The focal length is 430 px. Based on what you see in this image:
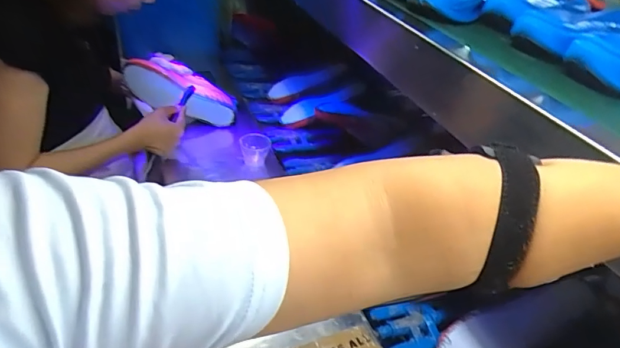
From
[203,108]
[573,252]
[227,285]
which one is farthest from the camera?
[203,108]

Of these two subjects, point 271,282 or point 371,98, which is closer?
point 271,282

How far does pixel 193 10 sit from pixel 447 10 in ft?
3.280

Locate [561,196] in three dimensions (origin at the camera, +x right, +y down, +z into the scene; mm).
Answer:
(140, 13, 240)

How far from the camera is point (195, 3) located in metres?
1.314

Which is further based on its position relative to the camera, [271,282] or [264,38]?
[264,38]

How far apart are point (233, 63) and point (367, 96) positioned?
0.526 metres

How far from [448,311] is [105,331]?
63.0cm

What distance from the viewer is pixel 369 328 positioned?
63.4 cm

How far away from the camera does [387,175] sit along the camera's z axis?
0.796ft

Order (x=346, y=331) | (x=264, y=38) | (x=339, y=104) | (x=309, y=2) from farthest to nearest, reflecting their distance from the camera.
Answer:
(x=264, y=38) → (x=339, y=104) → (x=309, y=2) → (x=346, y=331)

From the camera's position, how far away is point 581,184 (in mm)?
243

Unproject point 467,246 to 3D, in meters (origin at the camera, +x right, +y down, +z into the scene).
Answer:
(0.085, 0.040, 0.233)

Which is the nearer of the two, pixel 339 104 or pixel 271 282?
pixel 271 282

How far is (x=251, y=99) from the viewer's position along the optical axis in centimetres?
123.3

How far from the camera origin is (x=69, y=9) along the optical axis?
1.983ft

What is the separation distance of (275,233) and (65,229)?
0.280 ft

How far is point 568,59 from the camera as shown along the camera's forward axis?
458 mm

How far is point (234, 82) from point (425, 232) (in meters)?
1.133

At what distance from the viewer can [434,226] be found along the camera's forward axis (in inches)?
9.03

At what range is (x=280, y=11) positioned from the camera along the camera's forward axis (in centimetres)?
114.4

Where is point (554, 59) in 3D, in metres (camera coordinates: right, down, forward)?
(0.281, -0.131, 0.492)

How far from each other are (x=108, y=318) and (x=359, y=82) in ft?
3.488
